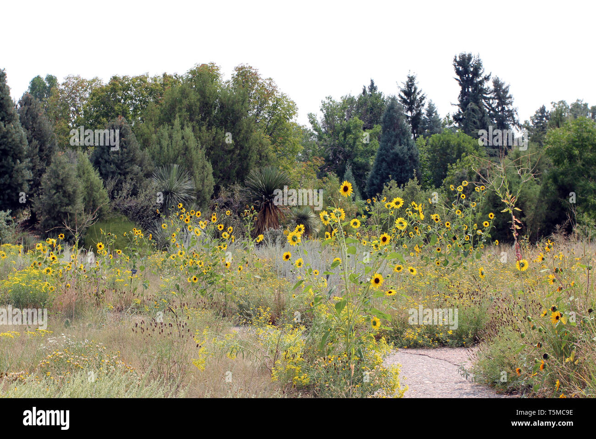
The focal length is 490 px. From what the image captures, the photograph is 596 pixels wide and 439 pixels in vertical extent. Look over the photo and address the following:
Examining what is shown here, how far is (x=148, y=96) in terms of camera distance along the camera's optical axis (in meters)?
33.5

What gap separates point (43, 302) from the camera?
668cm

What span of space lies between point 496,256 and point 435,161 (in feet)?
88.1

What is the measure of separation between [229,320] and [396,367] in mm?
2785

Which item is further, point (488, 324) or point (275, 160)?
point (275, 160)

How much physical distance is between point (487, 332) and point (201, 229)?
4.27 m

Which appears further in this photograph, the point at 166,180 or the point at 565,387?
the point at 166,180

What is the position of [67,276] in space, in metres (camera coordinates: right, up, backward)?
(-3.31, -0.82, -7.12)

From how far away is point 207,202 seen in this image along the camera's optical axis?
20781mm

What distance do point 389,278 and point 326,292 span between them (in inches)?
61.7

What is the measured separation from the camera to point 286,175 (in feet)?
57.4

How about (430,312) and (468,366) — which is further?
(430,312)

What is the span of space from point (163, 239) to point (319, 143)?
29622 mm

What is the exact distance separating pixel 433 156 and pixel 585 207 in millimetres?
19838

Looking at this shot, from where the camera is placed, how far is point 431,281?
22.3ft

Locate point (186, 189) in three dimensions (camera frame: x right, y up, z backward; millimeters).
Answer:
(-4121, 1096, -18344)

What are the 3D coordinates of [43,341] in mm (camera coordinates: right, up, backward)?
(-2494, -1194, -4855)

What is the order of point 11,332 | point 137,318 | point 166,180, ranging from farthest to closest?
point 166,180 > point 137,318 > point 11,332

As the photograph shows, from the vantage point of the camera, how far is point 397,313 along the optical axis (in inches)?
233

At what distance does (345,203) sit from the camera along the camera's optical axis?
65.4 ft

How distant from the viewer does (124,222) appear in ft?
57.8

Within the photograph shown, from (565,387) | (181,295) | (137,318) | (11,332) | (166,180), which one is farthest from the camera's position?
(166,180)

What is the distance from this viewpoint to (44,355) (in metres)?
4.43
